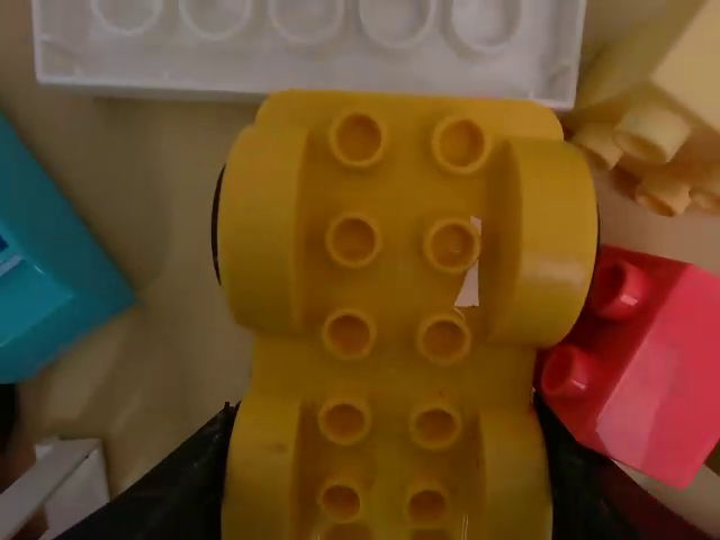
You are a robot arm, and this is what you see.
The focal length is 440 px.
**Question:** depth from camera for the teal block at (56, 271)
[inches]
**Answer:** 3.0

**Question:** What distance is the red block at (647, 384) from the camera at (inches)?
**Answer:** 2.8

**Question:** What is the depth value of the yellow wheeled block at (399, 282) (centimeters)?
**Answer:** 7.1

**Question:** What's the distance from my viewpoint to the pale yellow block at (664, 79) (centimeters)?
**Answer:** 6.4

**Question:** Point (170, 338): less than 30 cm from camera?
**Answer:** yep

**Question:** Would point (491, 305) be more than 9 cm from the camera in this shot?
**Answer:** nope

